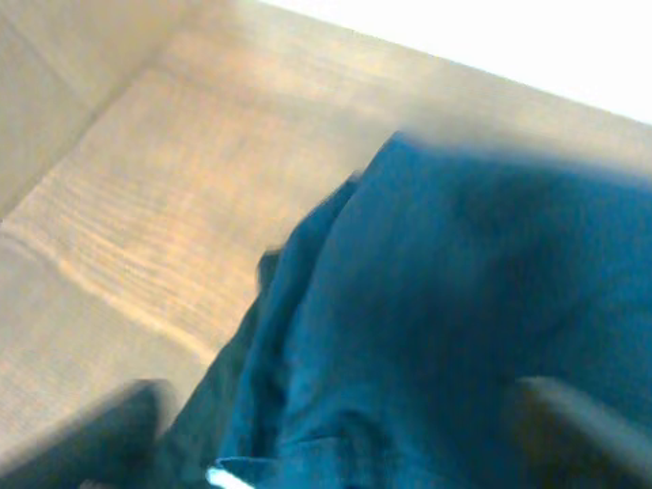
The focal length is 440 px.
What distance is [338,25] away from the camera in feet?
1.500

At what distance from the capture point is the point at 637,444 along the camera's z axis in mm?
65

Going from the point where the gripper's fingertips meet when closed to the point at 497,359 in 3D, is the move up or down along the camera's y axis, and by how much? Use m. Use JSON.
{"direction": "down", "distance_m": 0.024}

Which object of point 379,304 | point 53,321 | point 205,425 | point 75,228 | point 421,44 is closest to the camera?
point 379,304

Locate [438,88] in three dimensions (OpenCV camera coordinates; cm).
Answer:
(10.4, -14.4, 40.5)

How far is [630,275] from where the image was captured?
8.72 inches

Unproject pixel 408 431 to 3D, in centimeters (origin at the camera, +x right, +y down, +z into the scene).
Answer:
(4.0, 9.0, 21.1)

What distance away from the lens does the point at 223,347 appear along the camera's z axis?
320mm

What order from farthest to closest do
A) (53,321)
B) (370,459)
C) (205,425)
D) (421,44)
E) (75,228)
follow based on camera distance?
(421,44) > (75,228) > (53,321) > (205,425) > (370,459)

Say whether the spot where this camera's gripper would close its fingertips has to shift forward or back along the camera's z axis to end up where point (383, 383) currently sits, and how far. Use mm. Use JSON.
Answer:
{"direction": "forward", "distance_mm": 122}

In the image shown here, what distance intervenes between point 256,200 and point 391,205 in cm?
14.9

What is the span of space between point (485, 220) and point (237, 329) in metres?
0.189

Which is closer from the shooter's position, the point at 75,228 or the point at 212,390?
the point at 212,390

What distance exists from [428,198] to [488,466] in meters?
0.144

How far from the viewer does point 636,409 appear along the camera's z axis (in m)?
0.200

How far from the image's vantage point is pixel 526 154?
36.2cm

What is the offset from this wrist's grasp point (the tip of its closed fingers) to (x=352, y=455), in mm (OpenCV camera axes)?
(9, 64, 108)

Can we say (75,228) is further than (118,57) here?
No

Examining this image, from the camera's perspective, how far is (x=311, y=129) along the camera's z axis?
399 millimetres

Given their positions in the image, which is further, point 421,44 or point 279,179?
point 421,44

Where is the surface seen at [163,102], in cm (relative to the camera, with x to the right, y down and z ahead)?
(-15.8, -13.8, 43.5)

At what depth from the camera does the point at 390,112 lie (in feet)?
1.307

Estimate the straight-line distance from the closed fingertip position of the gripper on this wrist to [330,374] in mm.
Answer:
127

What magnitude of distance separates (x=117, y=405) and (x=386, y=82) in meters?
0.394

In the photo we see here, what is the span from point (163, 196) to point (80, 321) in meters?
0.119

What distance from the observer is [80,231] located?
14.91 inches

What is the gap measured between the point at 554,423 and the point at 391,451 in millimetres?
145
